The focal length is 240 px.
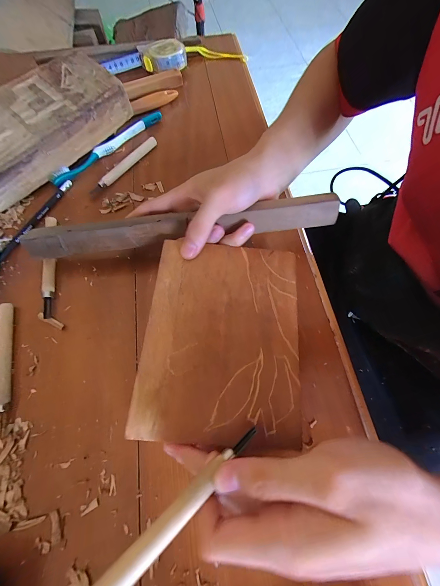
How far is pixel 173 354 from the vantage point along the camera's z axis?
0.197 metres

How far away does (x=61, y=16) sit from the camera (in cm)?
86.0

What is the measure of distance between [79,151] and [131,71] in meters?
0.211

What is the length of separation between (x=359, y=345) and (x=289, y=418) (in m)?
0.233

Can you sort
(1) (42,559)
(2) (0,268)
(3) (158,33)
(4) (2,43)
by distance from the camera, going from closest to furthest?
(1) (42,559), (2) (0,268), (4) (2,43), (3) (158,33)

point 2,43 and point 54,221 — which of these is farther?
point 2,43

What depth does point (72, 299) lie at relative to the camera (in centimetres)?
26.3

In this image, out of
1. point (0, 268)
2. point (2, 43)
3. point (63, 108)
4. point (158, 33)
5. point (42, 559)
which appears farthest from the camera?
point (158, 33)

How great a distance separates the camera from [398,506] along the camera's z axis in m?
0.114

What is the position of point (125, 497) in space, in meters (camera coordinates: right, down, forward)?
(-0.076, 0.165, 0.197)

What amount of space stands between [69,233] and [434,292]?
362 mm

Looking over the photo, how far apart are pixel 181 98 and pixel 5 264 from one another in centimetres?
35.5

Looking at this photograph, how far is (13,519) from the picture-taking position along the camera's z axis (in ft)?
0.621

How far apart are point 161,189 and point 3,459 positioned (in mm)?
319

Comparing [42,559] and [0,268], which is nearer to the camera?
[42,559]

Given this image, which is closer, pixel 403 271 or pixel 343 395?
pixel 343 395

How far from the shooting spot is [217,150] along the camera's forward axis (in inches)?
14.15

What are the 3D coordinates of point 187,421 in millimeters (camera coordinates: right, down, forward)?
(-24, 95, 180)

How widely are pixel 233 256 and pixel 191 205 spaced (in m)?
0.070

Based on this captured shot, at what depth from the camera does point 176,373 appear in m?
0.192

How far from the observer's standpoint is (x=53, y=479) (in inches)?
7.90

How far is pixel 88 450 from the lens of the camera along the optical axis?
20.9cm

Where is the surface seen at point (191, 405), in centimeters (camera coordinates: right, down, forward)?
(-2.2, 8.5, 18.5)
